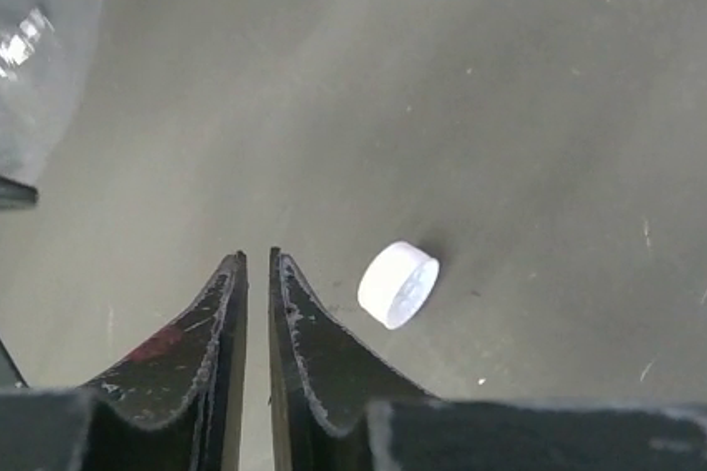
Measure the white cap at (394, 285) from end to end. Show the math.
True size ~ 3.1 cm
Endpoints: (372, 317), (421, 250)
Apparent size = sqrt((421 - 372)**2 + (317 - 250)**2) = 83 px
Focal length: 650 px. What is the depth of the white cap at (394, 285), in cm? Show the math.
Depth = focal length * true size / apparent size = 650 * 3.1 / 83 = 24.3 cm
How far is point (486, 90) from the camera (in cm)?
25.1
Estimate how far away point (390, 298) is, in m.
0.238
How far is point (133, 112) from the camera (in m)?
0.351
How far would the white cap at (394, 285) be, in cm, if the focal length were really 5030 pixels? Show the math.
Depth = focal length * true size / apparent size = 5030 * 3.1 / 83 = 187.9 cm
